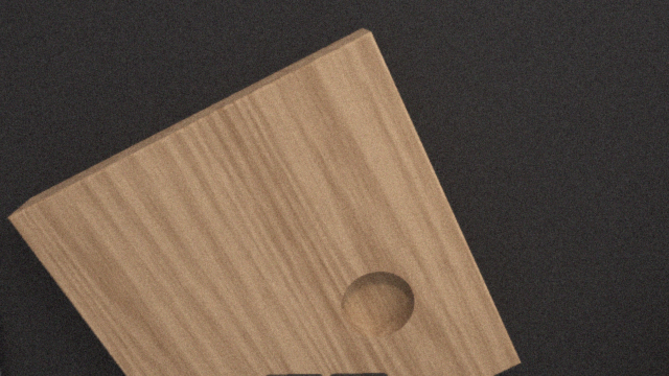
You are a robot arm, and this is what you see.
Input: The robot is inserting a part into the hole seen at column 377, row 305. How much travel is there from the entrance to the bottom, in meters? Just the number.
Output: 0.005
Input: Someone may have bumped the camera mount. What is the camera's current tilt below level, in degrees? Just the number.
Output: 71
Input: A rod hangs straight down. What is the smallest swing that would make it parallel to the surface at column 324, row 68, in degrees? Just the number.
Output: 90
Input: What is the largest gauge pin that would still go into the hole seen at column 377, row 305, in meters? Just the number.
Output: 0.016
